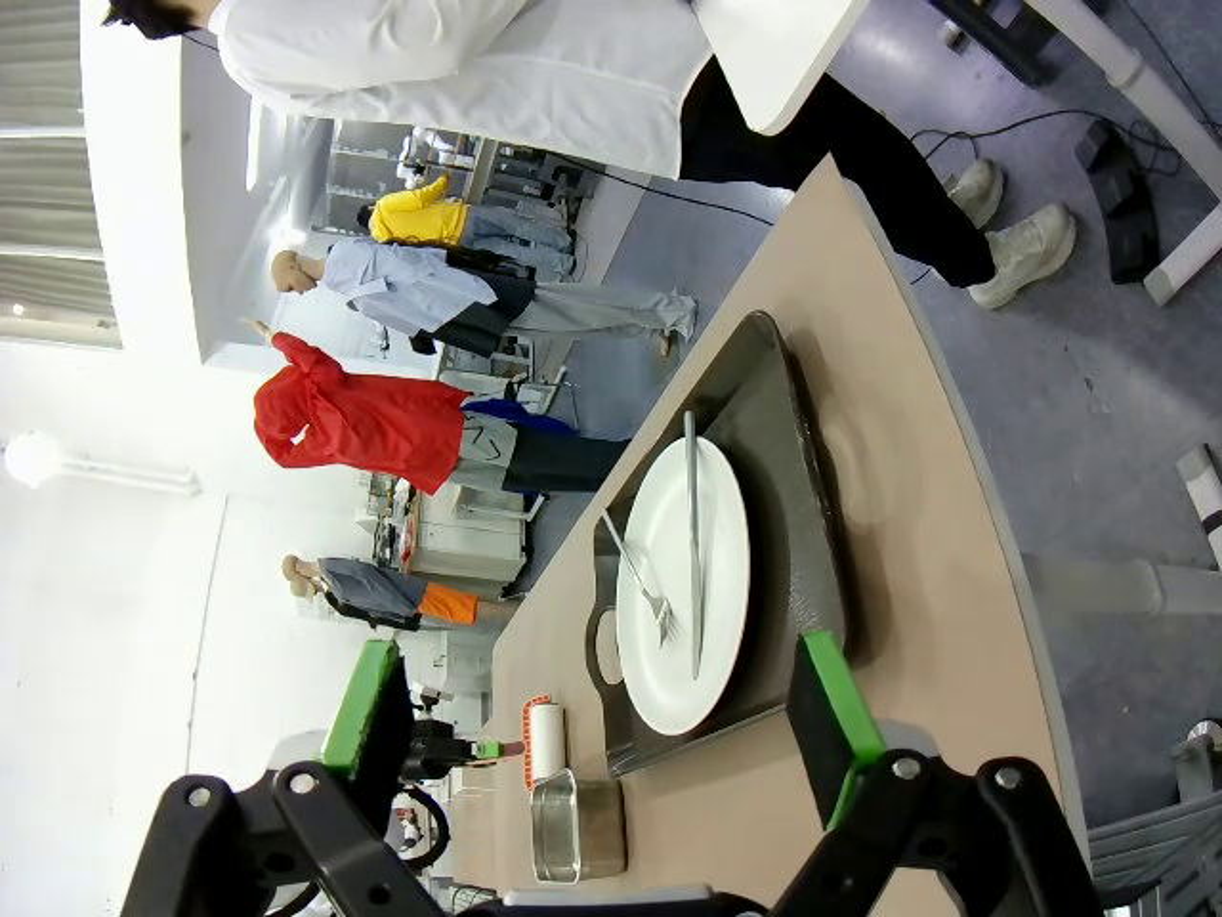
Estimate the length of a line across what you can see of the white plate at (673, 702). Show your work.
Actual span ≈ 25.0 cm
Edge pixels: (683, 442), (683, 730)
Span in pixels = 730 − 442 = 288 px
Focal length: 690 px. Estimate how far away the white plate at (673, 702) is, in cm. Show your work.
Distance from the camera = focal length × actual span / span in pixels = 690 × 25.0 / 288 = 59.9 cm
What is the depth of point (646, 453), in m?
0.757
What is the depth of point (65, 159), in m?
2.837
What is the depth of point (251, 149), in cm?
344.1
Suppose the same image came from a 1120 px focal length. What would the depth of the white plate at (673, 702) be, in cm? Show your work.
Distance from the camera = focal length × actual span / span in pixels = 1120 × 25.0 / 288 = 97.2 cm
